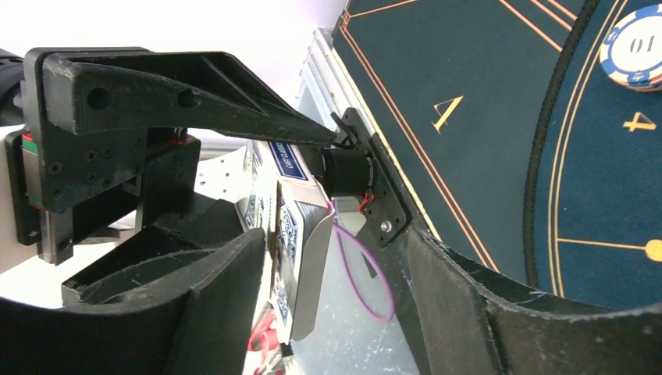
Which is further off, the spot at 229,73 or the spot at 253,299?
spot at 229,73
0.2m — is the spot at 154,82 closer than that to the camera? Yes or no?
yes
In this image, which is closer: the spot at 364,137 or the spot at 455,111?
spot at 455,111
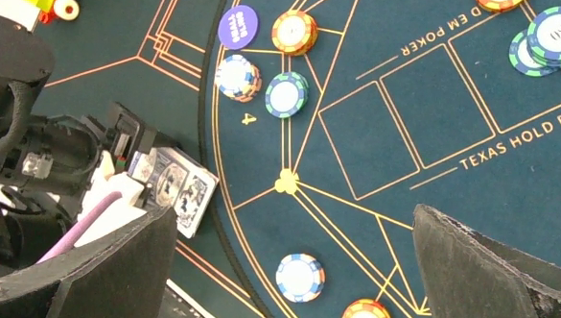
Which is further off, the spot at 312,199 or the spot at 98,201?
spot at 312,199
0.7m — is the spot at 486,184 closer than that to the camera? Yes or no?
yes
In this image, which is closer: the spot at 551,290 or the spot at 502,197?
spot at 551,290
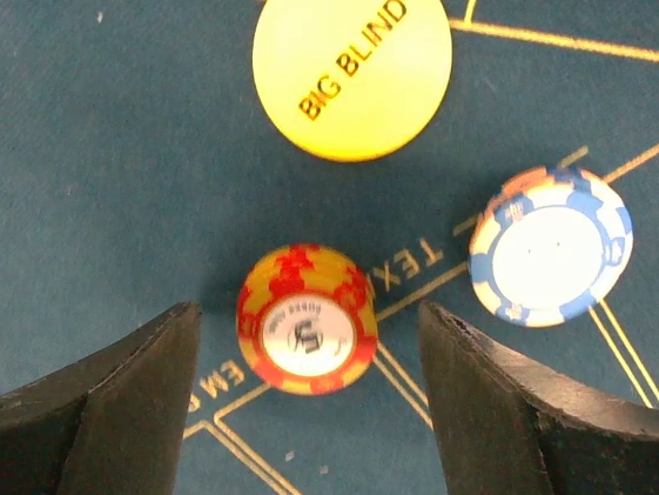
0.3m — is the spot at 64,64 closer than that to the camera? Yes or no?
yes
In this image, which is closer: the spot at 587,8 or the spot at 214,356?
spot at 587,8
